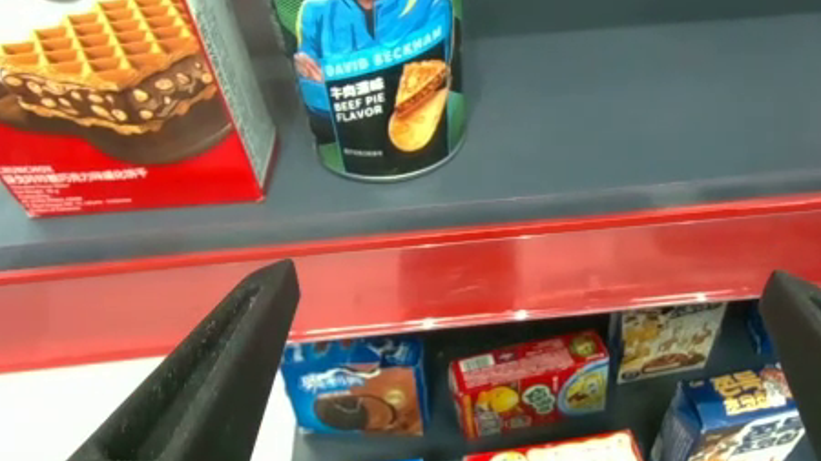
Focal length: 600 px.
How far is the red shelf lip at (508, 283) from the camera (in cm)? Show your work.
Physical size ≈ 3.8 cm
Edge pixels: (503, 227), (512, 319)
Apparent size = √((512 - 503)² + (319 - 227)²) = 92 px
Distance from the camera = focal length × physical size / apparent size = 600 × 3.8 / 92 = 24.8 cm
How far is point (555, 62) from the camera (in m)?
0.298
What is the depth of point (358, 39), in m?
0.202
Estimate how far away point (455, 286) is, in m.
0.238
